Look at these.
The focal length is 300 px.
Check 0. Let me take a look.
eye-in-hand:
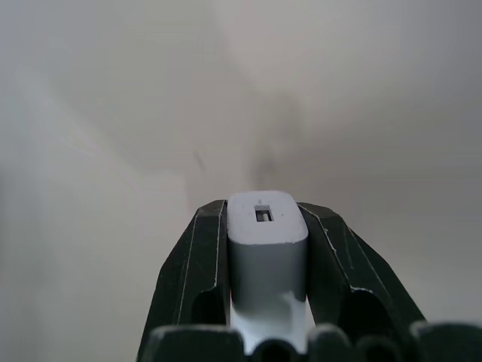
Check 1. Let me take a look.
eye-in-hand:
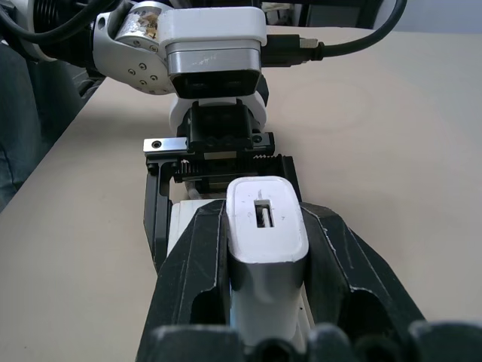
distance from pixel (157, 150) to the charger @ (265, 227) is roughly 101mm
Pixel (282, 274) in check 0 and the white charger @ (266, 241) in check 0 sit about 10mm from each other.
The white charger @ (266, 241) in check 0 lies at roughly 74mm from the camera.
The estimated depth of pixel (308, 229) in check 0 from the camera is 79mm.
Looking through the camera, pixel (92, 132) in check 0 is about 143mm away.
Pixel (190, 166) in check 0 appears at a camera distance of 141mm.
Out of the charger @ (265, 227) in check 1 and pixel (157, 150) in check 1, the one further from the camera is pixel (157, 150) in check 1.
